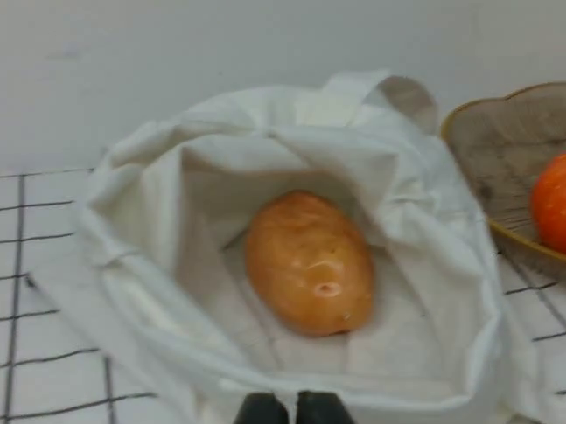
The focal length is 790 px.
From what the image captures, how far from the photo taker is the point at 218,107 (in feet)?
1.387

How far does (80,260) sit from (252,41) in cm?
19.9

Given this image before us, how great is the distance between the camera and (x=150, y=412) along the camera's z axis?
1.224 ft

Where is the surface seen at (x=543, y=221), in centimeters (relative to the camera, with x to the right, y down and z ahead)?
(14.7, 0.6, 45.0)

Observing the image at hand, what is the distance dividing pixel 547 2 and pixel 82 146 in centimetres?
35.1

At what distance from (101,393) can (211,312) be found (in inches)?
2.88

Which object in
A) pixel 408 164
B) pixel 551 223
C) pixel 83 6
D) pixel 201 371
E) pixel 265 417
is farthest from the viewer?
pixel 83 6

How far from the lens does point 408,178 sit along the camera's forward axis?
374 millimetres

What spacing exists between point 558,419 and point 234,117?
0.708 ft

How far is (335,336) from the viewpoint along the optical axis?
415 mm

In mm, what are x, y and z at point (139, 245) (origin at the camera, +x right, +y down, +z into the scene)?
(-66, 15, 364)

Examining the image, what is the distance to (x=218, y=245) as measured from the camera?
1.536ft

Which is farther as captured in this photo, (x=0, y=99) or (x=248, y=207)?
(x=0, y=99)

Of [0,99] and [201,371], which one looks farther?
[0,99]

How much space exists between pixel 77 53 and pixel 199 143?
185mm

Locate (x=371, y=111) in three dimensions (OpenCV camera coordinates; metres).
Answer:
(0.046, -0.052, 0.412)

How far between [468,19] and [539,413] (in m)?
0.324

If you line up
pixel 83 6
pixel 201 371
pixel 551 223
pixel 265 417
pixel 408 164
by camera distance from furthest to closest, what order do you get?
pixel 83 6
pixel 551 223
pixel 408 164
pixel 201 371
pixel 265 417

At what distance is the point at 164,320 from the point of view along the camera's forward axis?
32.7 centimetres

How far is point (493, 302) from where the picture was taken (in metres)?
0.329

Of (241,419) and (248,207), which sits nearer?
(241,419)

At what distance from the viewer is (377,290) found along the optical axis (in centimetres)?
42.1

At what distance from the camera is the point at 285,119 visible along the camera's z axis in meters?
0.414
